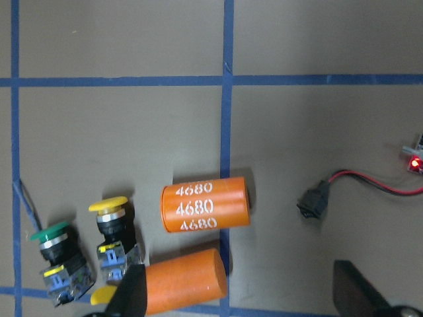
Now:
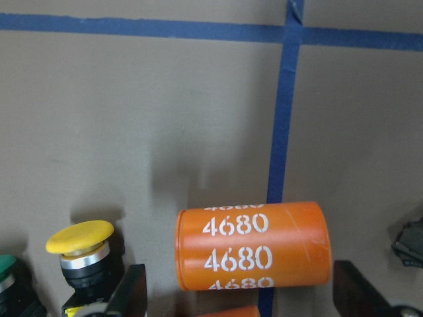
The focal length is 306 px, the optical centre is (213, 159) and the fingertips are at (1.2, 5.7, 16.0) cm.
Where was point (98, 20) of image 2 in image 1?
[118, 78]
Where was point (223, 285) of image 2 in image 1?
[188, 225]
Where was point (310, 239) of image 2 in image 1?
[235, 195]
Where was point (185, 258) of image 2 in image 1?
[165, 210]
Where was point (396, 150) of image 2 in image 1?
[295, 145]
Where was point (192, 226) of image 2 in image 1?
[170, 193]
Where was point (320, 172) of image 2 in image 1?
[250, 160]
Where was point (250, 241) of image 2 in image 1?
[201, 197]
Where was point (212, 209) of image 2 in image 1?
[183, 183]
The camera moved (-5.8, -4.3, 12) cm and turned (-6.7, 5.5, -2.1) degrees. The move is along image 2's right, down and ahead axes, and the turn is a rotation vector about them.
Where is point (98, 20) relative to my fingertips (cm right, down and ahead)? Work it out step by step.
Match in image 1: (118, 78)
Lens distortion: small, but there's too little parallax to triangulate reliably
Depth by eye ≈ 18.6 cm
Right of the camera = (x − centre x) × depth ÷ focal length = (98 − 213) × 18.6 ÷ 306 = -7.0 cm
Down from the camera = (y − centre y) × depth ÷ focal length = (20 − 159) × 18.6 ÷ 306 = -8.4 cm
From the fingertips = (right, down, depth) − fingertips = (-7.0, -8.4, 18.6) − (1.2, 5.7, 16.0) = (-8.2, -14.1, 2.6) cm
Would the fingertips close on that exact spot? no
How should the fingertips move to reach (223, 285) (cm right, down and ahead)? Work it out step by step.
Match in image 1: (188, 225)
Lens distortion: small
With the camera's turn undone = (188, 225) rotated by (6.7, -5.5, 2.1) degrees = (157, 187)
Shift in y = 187 − 285 = -98 px
Pixels from centre = 187 − 159 = 28 px
Depth = (focal length × move down − pixels from centre × move ahead) ÷ shift = (306 × (-4.3) − 28 × 12) ÷ (-98) = (-1315.8 − 336) ÷ (-98) = -1651.8 ÷ (-98) = 16.9 cm
Right of the camera = (x − centre x) × depth ÷ focal length = (223 − 213) × 16.9 ÷ 306 = 0.6 cm
Down from the camera = (y − centre y) × depth ÷ focal length = (285 − 159) × 16.9 ÷ 306 = 7.0 cm
From the fingertips = (right, down, depth) − fingertips = (0.6, 7.0, 16.9) − (1.2, 5.7, 16.0) = (-0.6, 1.3, 0.9) cm
Would the fingertips close on that exact spot? maybe
